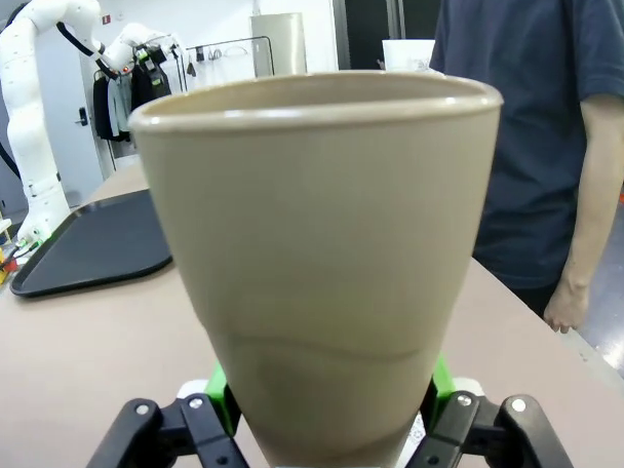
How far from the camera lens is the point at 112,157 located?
12.927 feet

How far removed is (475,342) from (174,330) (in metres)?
0.253

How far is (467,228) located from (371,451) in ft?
0.252

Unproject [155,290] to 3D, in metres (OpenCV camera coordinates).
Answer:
(-0.166, 0.060, 0.364)

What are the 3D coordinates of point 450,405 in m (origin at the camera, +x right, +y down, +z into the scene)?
(0.039, 0.048, 0.090)

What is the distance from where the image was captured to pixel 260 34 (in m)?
3.812

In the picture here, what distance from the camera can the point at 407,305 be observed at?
6.7cm

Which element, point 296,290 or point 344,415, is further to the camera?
point 344,415

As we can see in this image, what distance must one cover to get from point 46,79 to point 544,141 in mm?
4549

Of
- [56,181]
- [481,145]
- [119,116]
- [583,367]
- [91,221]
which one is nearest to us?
[481,145]

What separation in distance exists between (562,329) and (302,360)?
65.4 cm

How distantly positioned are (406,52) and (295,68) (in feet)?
5.465

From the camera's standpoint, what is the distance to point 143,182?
788 mm

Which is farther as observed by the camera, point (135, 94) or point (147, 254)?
point (135, 94)

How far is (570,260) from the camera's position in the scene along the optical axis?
471 millimetres

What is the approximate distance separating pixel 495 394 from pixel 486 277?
0.483ft

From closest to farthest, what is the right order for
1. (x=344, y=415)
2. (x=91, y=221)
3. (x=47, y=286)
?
(x=344, y=415)
(x=47, y=286)
(x=91, y=221)

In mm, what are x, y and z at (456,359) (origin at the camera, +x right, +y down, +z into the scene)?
(106, 91, 244)

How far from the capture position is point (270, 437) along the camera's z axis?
0.100 metres

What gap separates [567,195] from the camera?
0.457m

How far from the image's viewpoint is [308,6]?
12.526 ft

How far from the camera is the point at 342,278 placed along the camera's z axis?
0.198ft

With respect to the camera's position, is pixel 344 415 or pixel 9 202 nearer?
pixel 344 415
